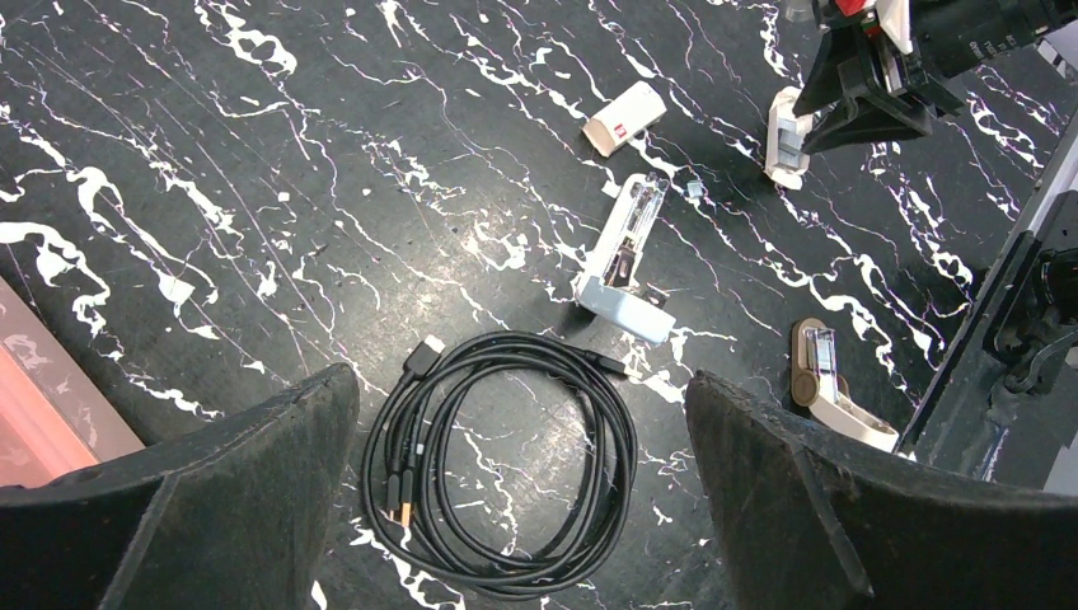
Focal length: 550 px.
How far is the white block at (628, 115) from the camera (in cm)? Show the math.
Physical span ~ 6.0 cm
Opposite edges: (591, 143), (658, 93)
Span in the image = sqrt((658 - 591)**2 + (143 - 93)**2) = 84 px
Distance = focal length * physical span / span in the image = 550 * 6.0 / 84 = 39.3 cm
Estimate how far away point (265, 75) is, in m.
0.342
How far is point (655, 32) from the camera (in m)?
0.424
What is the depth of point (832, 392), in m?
0.380
